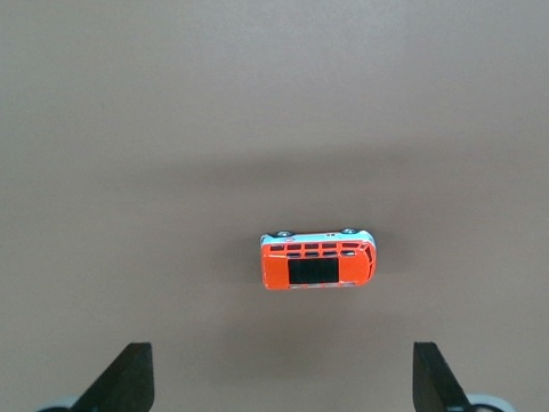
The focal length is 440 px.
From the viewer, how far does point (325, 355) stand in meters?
0.533

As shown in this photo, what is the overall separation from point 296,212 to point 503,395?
13.62 inches

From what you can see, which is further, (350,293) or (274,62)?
(350,293)

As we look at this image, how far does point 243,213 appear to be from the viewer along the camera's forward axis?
19.29 inches

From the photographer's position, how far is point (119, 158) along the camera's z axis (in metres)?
0.482

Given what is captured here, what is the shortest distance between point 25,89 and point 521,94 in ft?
1.669

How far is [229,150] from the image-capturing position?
18.52 inches

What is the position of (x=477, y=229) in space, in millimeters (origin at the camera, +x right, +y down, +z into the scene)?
(225, 27, 474)

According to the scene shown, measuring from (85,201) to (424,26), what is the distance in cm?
40.1

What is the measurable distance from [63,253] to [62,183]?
0.270 ft

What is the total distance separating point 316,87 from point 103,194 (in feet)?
0.844

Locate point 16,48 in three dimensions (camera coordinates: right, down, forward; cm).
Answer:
(-25.7, -15.8, 45.5)

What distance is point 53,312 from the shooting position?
541 millimetres

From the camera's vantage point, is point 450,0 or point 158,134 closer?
point 450,0

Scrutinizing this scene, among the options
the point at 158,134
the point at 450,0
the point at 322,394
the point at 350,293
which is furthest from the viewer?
the point at 322,394

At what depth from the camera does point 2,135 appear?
0.483 m

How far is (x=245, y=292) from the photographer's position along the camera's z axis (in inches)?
20.35

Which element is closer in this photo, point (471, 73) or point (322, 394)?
point (471, 73)

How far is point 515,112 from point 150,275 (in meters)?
0.436

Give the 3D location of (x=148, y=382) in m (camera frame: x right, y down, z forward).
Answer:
(-0.045, 0.063, 0.165)

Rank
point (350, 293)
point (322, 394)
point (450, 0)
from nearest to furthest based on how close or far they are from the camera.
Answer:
point (450, 0)
point (350, 293)
point (322, 394)

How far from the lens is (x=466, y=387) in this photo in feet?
1.737

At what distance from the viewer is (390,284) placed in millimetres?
501
